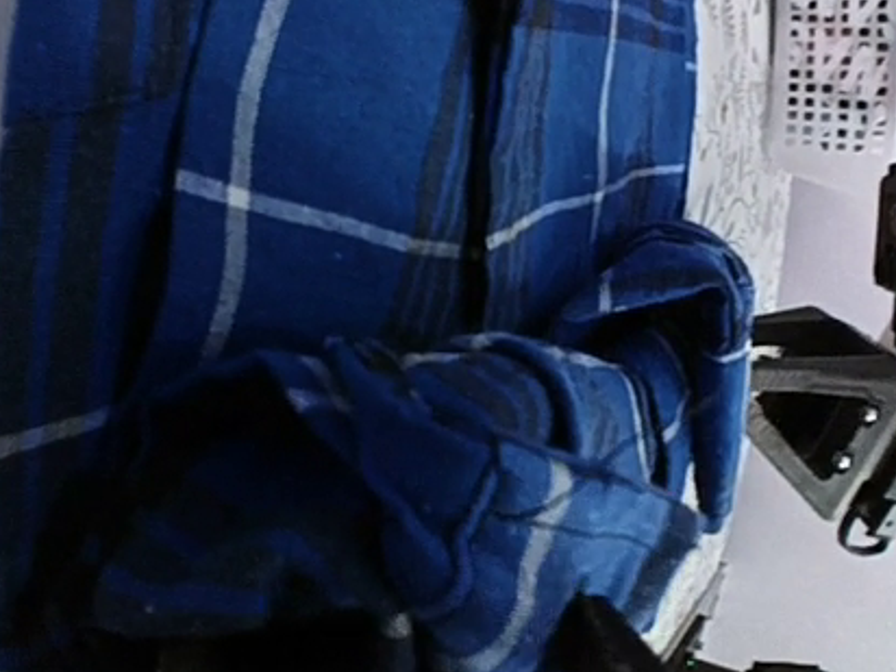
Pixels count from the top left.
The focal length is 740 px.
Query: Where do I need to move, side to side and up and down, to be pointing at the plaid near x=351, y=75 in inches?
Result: To line the gripper up with the plaid near x=351, y=75, it should move 0.3 inches left and 2.5 inches up.
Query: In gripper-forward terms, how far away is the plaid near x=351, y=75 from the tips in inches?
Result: Along where the gripper points, the separation between its tips and the plaid near x=351, y=75 is 2.1 inches.
